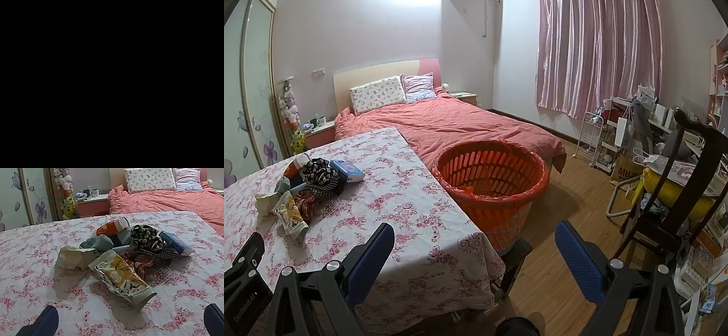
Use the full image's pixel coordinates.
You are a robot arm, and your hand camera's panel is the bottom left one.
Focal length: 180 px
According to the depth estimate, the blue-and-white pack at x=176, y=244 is 14.8 inches from the camera.
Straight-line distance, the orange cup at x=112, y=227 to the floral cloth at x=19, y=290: 10.4 inches.
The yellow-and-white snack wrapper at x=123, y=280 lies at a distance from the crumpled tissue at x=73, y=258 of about 5.0 inches.
